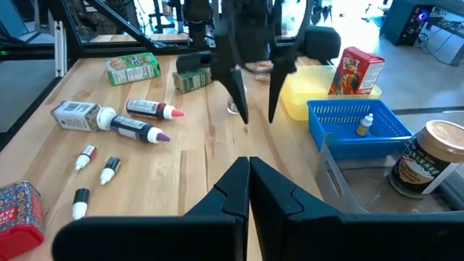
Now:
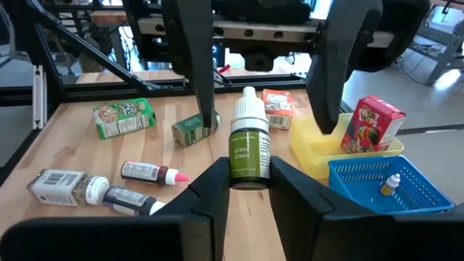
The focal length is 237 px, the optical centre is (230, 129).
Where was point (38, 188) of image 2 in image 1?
[59, 113]
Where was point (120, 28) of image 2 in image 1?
[135, 1]
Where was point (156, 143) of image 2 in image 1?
[159, 90]
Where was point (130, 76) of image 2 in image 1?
[139, 34]
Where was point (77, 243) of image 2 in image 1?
on the gripper
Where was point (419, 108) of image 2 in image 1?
[439, 88]
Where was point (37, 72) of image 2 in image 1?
[58, 28]
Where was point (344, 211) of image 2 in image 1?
on the gripper
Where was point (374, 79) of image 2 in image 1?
[393, 56]
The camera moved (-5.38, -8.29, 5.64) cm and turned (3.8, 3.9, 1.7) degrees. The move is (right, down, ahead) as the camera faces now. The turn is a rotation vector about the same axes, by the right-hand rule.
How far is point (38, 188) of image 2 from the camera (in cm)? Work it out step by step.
Match in image 1: (59, 113)
Lens distortion: small
Without the rotation = (59, 113) rotated by (-3.8, -3.9, -1.7) degrees = (33, 134)
Disparity in y = 134 - 188 = -54 px
Pixels from centre = 134 - 129 = 5 px
Depth = (focal length * move down - pixels from centre * move ahead) / disparity = (237 * (-8.29) - 5 * 5.64) / (-54) = (-1964.73 - 28.2) / (-54) = -1992.93 / (-54) = 36.9 cm
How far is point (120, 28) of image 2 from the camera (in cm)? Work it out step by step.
Match in image 1: (135, 1)
Lens distortion: small
Without the rotation = (135, 1) rotated by (-3.8, -3.9, -1.7) degrees = (116, 20)
Disparity in y = 20 - 28 = -8 px, too small to triangulate
Depth by eye: about 147.3 cm
